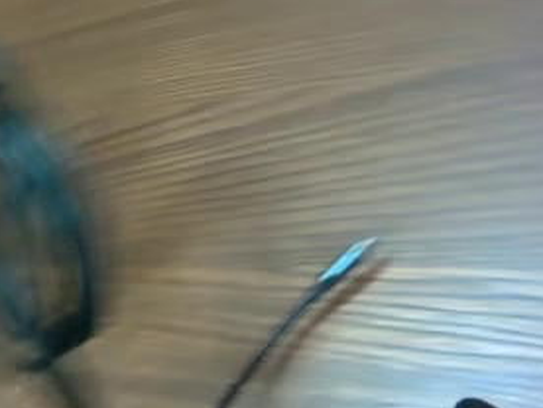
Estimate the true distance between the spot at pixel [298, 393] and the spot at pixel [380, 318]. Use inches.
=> Approx. 2.5 inches
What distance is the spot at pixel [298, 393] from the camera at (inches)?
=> Approx. 14.7 inches
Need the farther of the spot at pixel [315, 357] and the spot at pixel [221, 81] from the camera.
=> The spot at pixel [221, 81]
